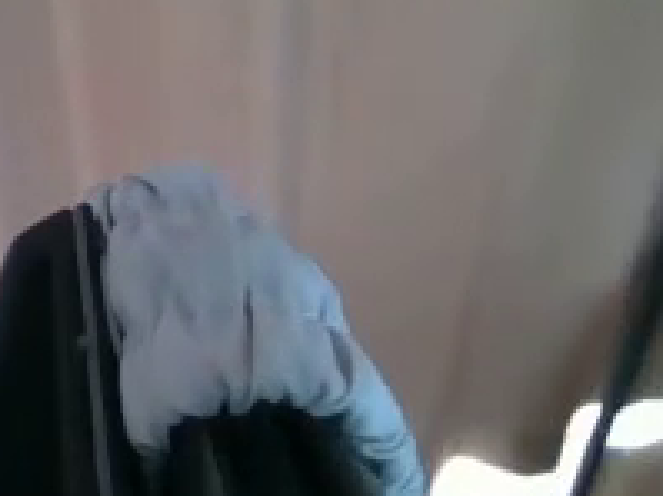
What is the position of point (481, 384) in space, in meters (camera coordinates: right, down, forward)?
(0.141, 0.137, 1.170)

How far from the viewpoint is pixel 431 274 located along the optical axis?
39.92 inches

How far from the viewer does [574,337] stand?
46.59 inches

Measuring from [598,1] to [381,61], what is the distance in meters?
0.183

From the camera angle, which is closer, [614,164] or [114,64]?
[114,64]

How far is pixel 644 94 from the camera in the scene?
1.014m

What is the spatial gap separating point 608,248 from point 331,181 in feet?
1.088

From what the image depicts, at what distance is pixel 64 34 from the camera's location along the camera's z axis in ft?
2.247

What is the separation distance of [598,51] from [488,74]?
10.7 cm

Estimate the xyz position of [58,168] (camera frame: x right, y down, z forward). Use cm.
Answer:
(-18.6, -5.6, 73.8)

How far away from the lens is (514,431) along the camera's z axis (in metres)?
1.254

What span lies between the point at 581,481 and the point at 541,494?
0.450 meters

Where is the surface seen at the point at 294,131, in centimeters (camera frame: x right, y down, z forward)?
(-2.9, -8.4, 80.8)

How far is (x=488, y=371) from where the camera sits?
1162 mm

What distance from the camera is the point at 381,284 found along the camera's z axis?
3.279 feet

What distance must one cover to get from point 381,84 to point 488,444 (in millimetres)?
529

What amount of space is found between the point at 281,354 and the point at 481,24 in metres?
0.792

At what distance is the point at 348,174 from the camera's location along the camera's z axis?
90.5cm

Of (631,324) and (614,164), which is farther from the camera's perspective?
(614,164)

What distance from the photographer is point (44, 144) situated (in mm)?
713
